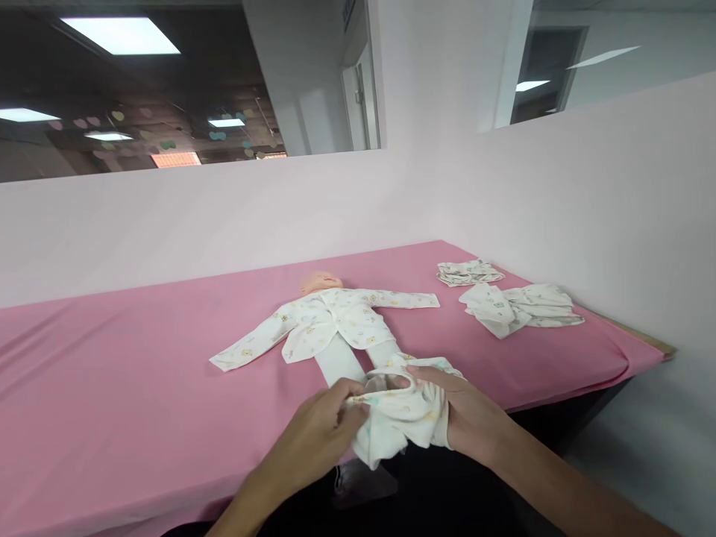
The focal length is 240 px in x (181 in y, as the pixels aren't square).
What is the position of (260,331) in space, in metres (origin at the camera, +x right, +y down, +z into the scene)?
(-0.209, 0.179, 0.513)

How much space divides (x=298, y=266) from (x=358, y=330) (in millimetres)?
519

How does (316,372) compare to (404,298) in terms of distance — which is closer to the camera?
(316,372)

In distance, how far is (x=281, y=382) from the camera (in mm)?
418

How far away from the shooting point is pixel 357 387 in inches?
10.90

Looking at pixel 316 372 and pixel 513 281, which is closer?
pixel 316 372

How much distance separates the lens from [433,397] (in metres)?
0.263

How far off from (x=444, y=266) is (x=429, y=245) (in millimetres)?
305

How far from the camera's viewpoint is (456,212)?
0.975 meters

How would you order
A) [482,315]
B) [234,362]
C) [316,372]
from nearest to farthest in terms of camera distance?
[316,372], [234,362], [482,315]

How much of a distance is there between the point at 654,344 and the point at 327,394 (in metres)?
0.600

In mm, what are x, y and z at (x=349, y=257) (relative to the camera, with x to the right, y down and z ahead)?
(-31, -56, 907)

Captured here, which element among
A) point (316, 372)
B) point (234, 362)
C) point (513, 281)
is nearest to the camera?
point (316, 372)

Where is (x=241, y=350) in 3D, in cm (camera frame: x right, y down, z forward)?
(-23.7, 22.3, 48.9)

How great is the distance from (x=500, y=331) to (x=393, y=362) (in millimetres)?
288

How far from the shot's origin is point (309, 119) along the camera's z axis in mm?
1800

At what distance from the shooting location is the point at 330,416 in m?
0.244

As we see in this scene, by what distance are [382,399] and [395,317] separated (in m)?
0.294

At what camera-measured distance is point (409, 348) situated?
0.460 metres

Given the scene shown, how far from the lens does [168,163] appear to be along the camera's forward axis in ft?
25.870

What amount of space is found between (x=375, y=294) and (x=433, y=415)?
340 millimetres

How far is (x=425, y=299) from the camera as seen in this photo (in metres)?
0.594

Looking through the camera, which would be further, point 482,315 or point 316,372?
point 482,315
